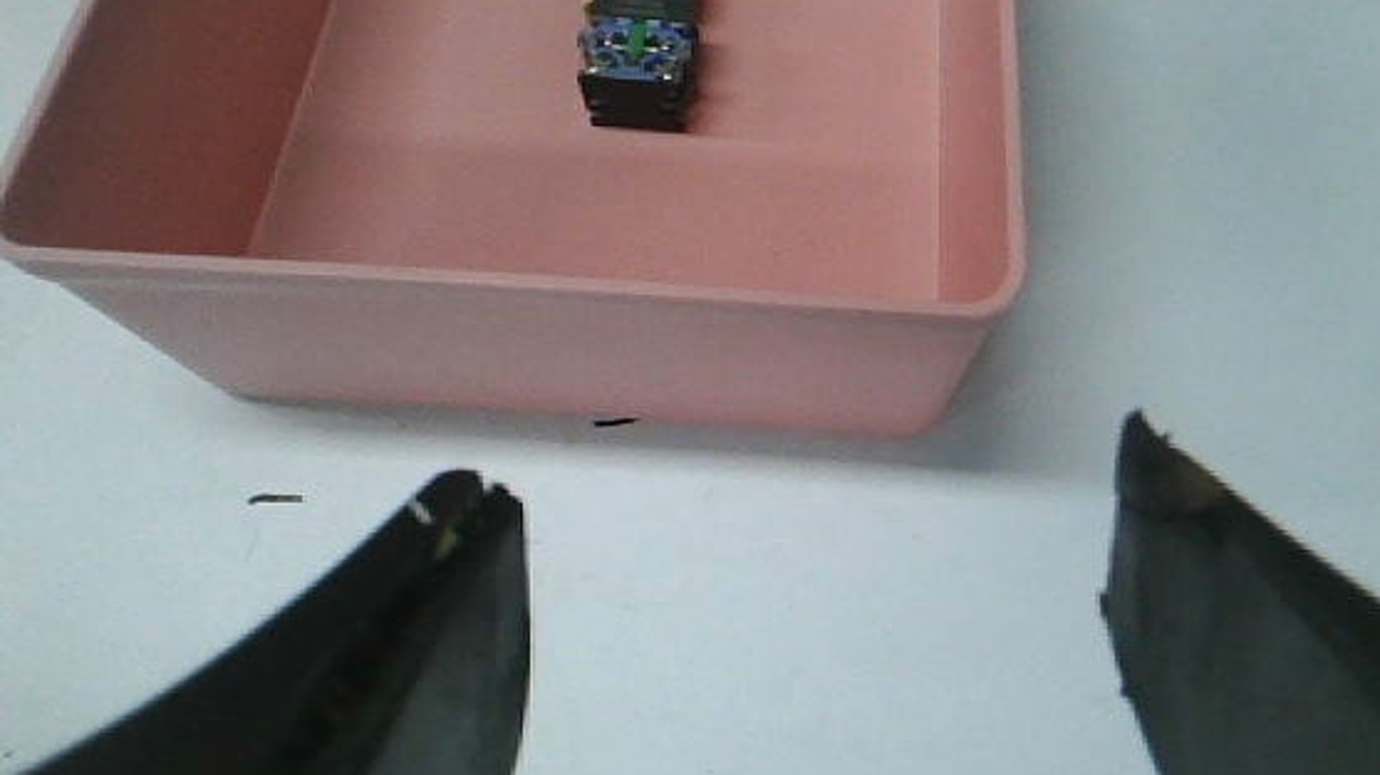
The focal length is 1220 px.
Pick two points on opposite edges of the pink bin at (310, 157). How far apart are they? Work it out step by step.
True size ~ 23.4 cm
Edges: (68, 40), (1014, 40)
Size in pixels = 1014 - 68 = 946 px
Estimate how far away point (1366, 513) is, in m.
0.344
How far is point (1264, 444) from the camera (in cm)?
35.4
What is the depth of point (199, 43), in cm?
35.5
